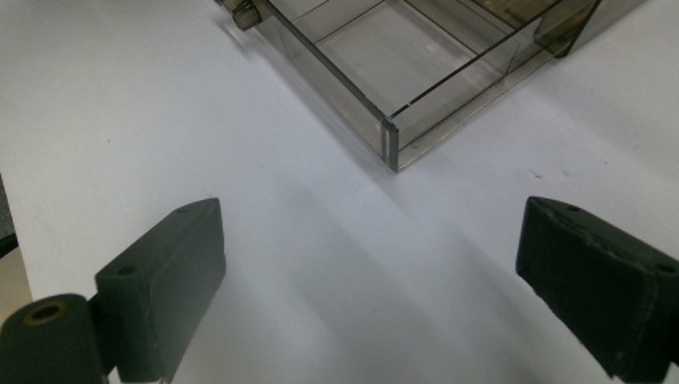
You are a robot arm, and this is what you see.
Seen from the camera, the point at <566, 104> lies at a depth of 14.2 centimetres.
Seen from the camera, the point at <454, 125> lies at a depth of 14.4 centimetres.
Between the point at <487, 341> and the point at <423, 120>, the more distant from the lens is the point at <423, 120>.
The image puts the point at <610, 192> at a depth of 12.6 centimetres.
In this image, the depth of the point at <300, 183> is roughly 14.0 centimetres.
